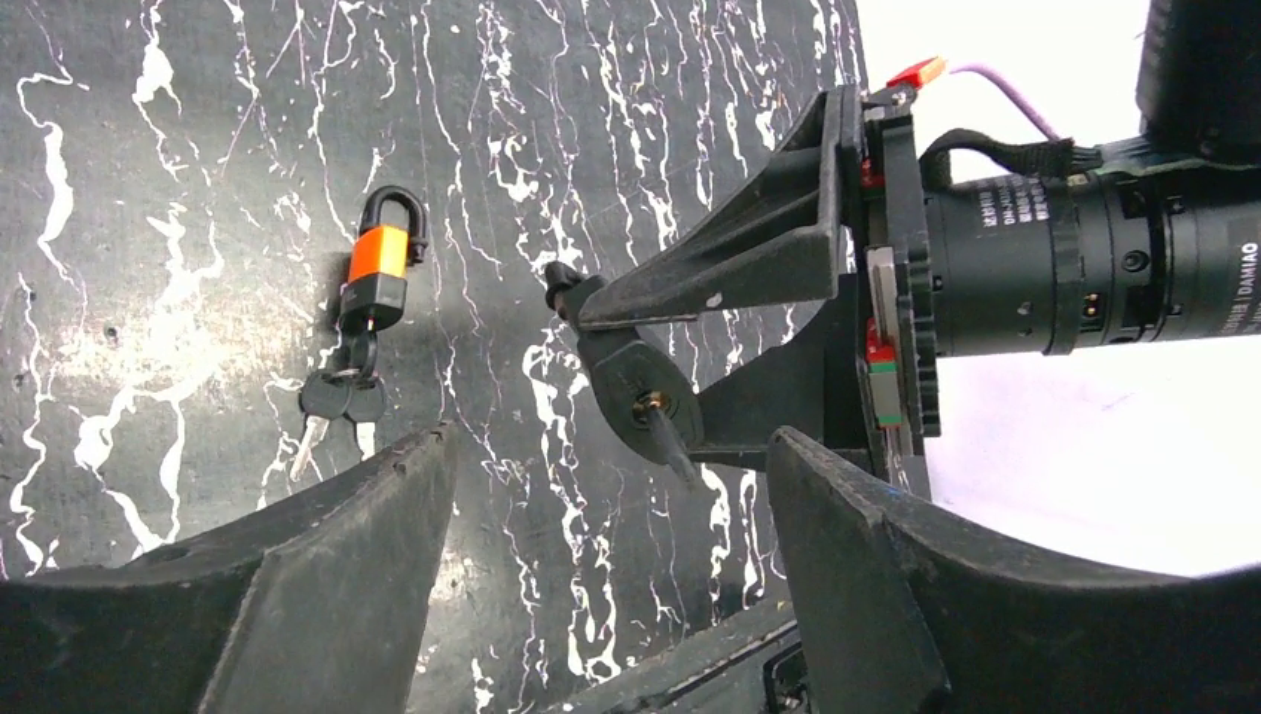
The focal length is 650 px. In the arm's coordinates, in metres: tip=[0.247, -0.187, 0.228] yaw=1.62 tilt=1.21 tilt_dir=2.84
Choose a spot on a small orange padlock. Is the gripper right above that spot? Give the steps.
Small orange padlock: pixel (378, 274)
Spot straight below the gripper: (309, 464)
Offset right in the image ≈ 0.007 m
Offset up in the image ≈ 0.085 m
Image right, in the arm's axes = (cos(yaw), sin(yaw)) = (cos(1.62), sin(1.62)) = (-0.049, 0.999)
Image up, in the arm's axes = (-sin(yaw), cos(yaw)) = (-0.999, -0.049)
Move = offset right · image right + offset up · image up = 0.007 · (-0.049, 0.999) + 0.085 · (-0.999, -0.049) = (-0.085, 0.003) m
Goal = tip + move = (0.247, -0.187) + (-0.085, 0.003) = (0.162, -0.184) m
Distance to move = √((-0.085)² + 0.003²) = 0.085 m
Lined up (within 0.02 m)? 0.085 ≥ 0.02, so no
